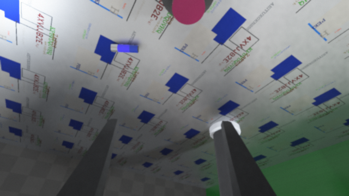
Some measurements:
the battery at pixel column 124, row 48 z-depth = 0.335 m
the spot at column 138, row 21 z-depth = 0.308 m
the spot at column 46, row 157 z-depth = 0.718 m
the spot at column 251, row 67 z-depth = 0.375 m
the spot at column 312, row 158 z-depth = 0.648 m
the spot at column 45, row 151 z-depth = 0.720 m
